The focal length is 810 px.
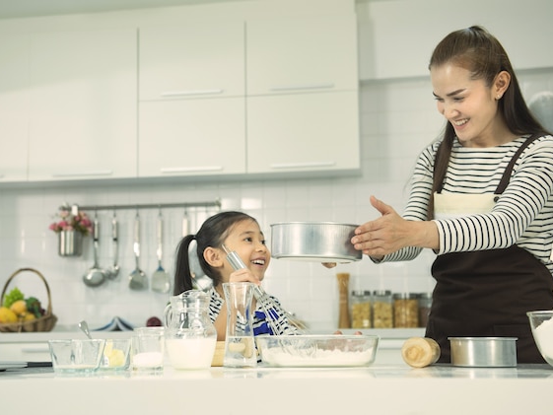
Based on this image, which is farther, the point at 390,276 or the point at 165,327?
the point at 390,276

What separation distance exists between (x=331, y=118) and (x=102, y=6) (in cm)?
127

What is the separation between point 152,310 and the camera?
13.3ft

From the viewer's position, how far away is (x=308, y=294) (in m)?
3.94

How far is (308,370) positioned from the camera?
4.22 ft

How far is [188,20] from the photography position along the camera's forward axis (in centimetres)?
392

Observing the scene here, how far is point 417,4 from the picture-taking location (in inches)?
153

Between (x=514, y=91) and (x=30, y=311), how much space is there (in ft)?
8.58

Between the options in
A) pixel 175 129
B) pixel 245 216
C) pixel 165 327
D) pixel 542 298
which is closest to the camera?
pixel 165 327

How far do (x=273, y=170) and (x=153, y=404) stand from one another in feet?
8.68

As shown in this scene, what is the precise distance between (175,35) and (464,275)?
237 centimetres

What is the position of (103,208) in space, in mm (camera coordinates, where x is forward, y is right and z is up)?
(4111, -875, -5)

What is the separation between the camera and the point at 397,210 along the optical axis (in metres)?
3.92

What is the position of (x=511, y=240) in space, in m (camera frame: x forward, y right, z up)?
(1.62, 0.47, -0.06)

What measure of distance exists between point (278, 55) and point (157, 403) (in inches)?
111

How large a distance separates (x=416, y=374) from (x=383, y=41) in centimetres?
293

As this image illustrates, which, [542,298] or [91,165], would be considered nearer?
[542,298]

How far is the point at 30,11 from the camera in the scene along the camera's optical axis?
4.03 metres

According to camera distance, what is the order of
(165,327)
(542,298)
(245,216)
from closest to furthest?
(165,327)
(542,298)
(245,216)

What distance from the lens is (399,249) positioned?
169 centimetres

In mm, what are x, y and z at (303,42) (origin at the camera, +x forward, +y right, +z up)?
(3752, 123, 760)

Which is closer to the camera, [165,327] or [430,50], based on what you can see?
[165,327]

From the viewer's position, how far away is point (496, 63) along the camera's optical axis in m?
1.83
